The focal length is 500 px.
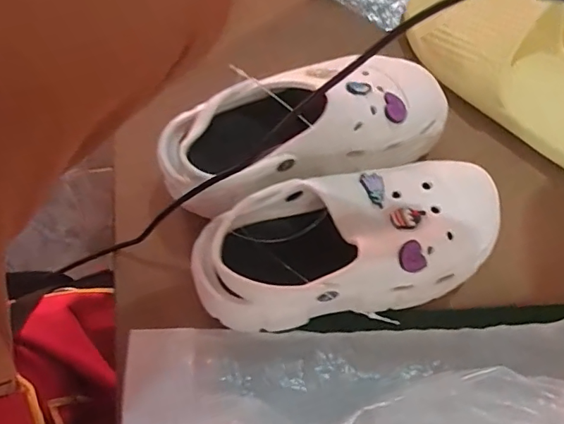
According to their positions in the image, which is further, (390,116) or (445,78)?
(445,78)

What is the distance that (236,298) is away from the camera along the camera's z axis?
13.97 inches

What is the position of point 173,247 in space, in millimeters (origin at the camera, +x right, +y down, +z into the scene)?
(-97, 31, 441)

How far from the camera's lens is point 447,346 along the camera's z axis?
39.8 centimetres

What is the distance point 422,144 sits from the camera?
1.422 feet

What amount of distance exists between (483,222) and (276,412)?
0.694 ft

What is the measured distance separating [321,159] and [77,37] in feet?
0.880

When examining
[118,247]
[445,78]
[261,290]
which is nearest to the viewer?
[261,290]

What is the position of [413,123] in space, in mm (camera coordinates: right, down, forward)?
(108, -73, 409)

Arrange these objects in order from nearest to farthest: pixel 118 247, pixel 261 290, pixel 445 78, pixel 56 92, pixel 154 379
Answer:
pixel 56 92
pixel 261 290
pixel 154 379
pixel 118 247
pixel 445 78

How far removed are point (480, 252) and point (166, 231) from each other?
26.1cm

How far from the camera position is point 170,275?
44.0 cm

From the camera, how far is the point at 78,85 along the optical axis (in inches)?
6.41

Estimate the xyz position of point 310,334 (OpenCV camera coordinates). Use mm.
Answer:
(23, 99, 401)

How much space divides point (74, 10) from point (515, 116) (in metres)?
0.442

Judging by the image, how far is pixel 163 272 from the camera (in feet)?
1.445

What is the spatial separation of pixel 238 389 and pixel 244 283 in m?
0.092

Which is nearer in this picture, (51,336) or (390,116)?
(390,116)

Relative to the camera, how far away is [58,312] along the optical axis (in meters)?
0.540

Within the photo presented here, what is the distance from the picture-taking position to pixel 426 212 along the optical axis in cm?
37.7

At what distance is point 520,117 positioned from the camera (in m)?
0.483

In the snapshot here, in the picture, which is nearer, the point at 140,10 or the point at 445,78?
the point at 140,10

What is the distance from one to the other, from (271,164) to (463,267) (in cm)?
16.8
